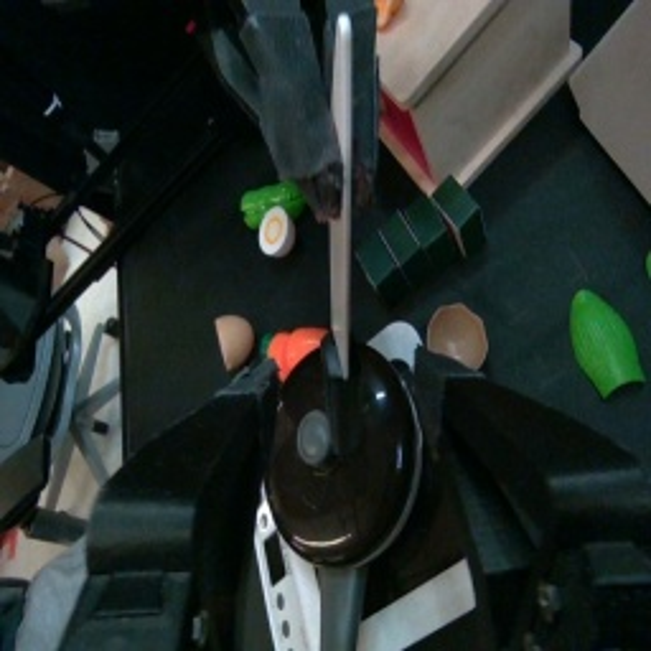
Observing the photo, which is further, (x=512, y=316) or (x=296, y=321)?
(x=296, y=321)

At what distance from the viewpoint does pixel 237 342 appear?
0.403m

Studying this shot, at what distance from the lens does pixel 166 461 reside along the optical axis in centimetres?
8.4

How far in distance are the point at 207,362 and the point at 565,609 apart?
0.424 m

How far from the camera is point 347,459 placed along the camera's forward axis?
0.251 m

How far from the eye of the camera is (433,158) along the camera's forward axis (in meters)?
0.332

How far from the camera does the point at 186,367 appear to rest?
46.6cm

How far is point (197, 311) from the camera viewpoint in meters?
0.486

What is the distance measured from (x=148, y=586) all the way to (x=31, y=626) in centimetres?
80.9

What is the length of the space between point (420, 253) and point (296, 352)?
0.121 meters

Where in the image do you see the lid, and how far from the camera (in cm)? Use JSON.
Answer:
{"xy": [336, 456], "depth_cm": 24.7}

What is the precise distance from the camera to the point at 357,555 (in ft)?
0.788

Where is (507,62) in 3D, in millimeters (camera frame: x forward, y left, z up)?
(308, -139, 152)

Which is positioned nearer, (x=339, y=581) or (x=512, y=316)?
(x=339, y=581)

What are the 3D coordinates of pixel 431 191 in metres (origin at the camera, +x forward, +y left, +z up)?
(0.362, -0.093, 0.089)

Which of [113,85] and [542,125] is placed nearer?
[542,125]

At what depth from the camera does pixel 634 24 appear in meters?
0.227

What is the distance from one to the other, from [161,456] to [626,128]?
324 mm
